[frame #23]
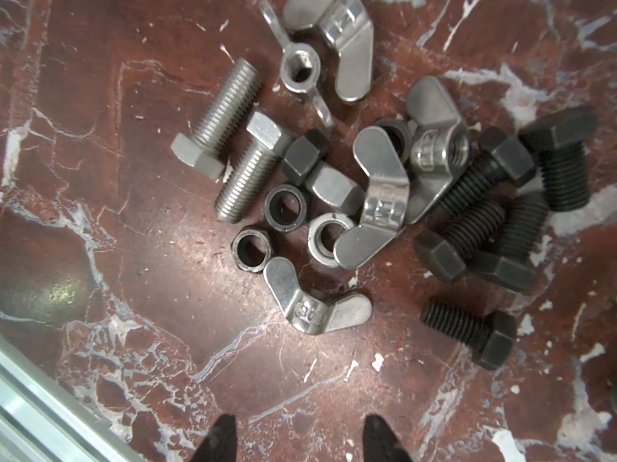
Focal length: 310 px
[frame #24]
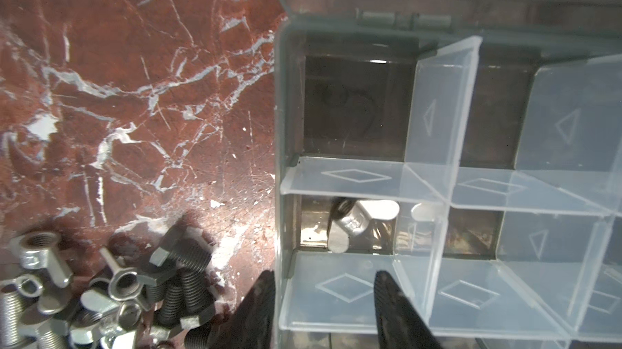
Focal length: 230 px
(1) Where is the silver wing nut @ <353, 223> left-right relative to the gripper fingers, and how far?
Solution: 1.8 centimetres right.
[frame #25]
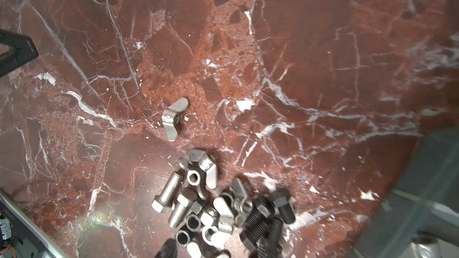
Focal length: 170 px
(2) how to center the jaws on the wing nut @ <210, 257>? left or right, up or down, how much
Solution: 0.9 centimetres left, 12.4 centimetres down.
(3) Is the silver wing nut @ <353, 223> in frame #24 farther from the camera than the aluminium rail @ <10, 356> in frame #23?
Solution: No.
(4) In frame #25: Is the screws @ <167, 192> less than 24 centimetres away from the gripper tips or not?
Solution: Yes.
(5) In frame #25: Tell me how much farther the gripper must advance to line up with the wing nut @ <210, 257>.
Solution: 7.4 centimetres.
